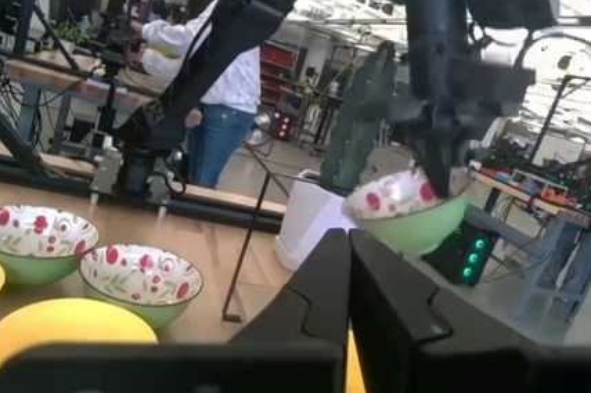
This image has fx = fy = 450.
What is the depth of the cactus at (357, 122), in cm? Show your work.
Real span ≈ 22.1 cm
Endpoints: (330, 189), (390, 43)
Span in pixels = √((390 - 330)² + (189 - 43)²) = 158 px
Distance from the camera = focal length · real span / span in pixels = 450 · 22.1 / 158 = 62.9 cm
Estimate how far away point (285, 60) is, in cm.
438.0
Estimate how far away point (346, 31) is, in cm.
433.0
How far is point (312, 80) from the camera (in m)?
4.405
